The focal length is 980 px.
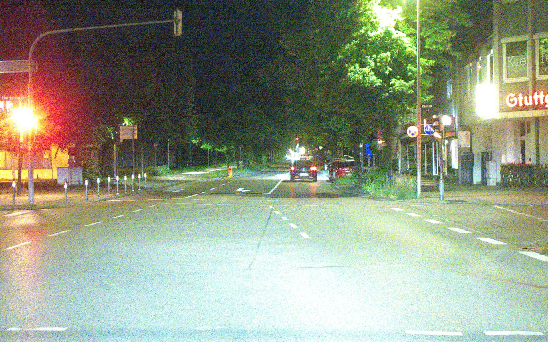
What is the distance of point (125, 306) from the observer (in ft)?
32.5

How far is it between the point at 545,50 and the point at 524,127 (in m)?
7.64

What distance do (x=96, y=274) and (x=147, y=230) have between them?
7692 mm

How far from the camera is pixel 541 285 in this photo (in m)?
11.9

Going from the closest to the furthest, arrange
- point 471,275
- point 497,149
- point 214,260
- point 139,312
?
point 139,312 → point 471,275 → point 214,260 → point 497,149

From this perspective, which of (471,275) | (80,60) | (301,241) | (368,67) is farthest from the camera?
(80,60)

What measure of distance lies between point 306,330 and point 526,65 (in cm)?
3342

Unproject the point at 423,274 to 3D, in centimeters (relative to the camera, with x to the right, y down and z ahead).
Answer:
(200, 140, 1290)

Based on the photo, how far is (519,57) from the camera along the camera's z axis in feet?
132

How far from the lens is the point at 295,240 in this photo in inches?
721

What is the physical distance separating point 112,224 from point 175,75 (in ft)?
153

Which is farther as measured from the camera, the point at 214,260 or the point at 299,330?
the point at 214,260

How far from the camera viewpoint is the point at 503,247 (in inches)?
669

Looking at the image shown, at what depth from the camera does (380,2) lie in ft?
123

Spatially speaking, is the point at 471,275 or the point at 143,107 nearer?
the point at 471,275

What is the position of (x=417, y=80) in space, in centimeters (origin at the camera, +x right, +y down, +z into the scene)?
(600, -359, 4048)

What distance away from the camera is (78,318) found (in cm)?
922

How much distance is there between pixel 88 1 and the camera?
58.7m

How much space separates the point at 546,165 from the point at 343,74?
9541 millimetres

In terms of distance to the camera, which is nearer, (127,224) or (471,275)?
(471,275)

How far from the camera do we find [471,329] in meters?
8.82

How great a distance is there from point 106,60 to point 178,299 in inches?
1912

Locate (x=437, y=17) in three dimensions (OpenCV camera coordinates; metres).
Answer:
(6.76, -6.09, 39.93)
